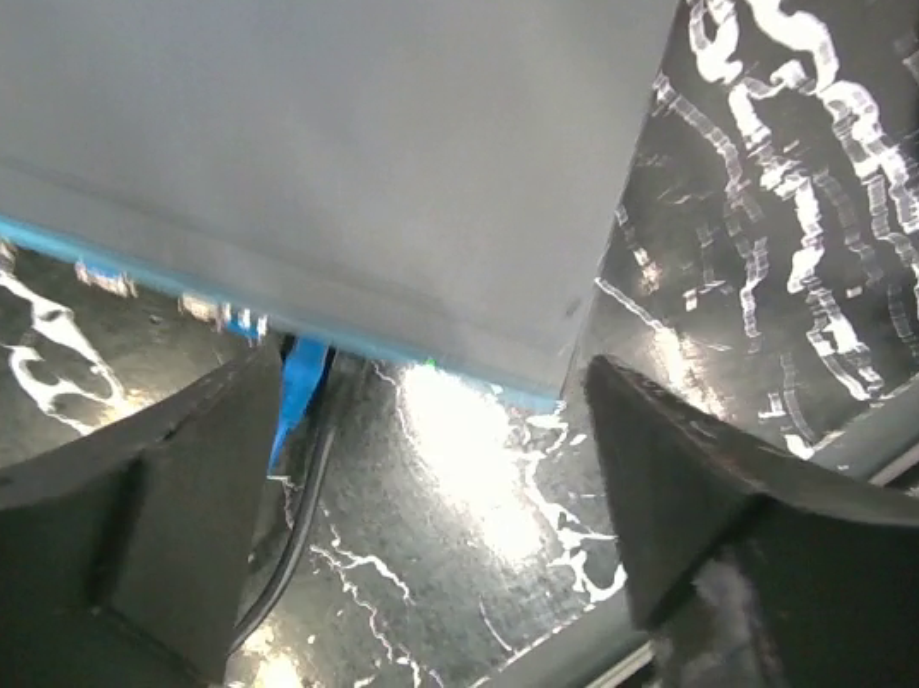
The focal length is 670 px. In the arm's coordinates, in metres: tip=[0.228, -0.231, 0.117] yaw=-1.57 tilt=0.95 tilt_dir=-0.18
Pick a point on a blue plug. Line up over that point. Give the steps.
Blue plug: at (303, 367)
Going straight down, the gripper lands at: (388, 356)
Offset right in the picture: about -0.024 m
Offset up in the picture: about -0.006 m
Picture right, in the arm's axes = (cos(yaw), sin(yaw)) = (cos(-1.57), sin(-1.57)) = (0.001, -1.000)
Picture up, in the arm's axes = (-sin(yaw), cos(yaw)) = (1.000, 0.001)
Move = offset right * picture right + offset up * picture up = -0.024 * (0.001, -1.000) + (-0.006) * (1.000, 0.001) = (-0.006, 0.024) m
Target = tip + move = (0.228, -0.231) + (-0.006, 0.024) = (0.222, -0.207) m
Distance to move = sqrt((-0.006)^2 + 0.024^2) = 0.025 m
Already lined up (within 0.02 m)? 0.025 >= 0.02, so no
